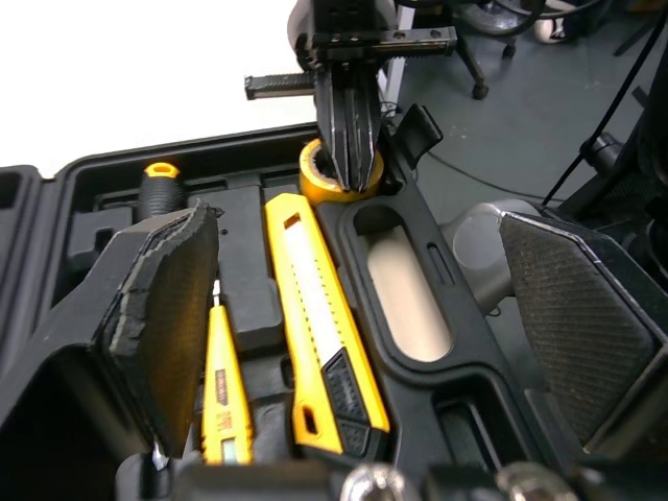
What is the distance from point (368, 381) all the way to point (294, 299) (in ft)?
0.177

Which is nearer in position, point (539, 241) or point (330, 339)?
point (539, 241)

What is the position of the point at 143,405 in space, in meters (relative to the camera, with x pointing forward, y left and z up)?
(0.060, 0.028, -0.023)

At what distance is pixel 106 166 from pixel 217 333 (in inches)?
5.04

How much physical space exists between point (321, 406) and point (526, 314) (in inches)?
4.25

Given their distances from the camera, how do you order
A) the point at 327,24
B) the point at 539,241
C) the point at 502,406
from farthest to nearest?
the point at 327,24
the point at 502,406
the point at 539,241

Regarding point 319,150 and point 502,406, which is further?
point 319,150

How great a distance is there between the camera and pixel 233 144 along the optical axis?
0.250 m

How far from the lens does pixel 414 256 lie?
0.223 meters

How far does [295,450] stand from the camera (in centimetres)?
16.3

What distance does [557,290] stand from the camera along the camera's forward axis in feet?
0.254

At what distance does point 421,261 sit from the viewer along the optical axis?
212mm

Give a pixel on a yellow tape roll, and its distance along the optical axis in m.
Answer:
(312, 172), 0.233 m

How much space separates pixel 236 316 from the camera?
0.194m

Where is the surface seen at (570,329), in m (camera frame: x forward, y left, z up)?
(0.074, -0.043, -0.015)

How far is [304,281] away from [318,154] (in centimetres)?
8.0

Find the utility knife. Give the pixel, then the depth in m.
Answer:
(319,304), 0.199 m

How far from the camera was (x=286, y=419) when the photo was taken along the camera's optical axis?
16.9 cm

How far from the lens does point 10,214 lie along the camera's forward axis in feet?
0.726
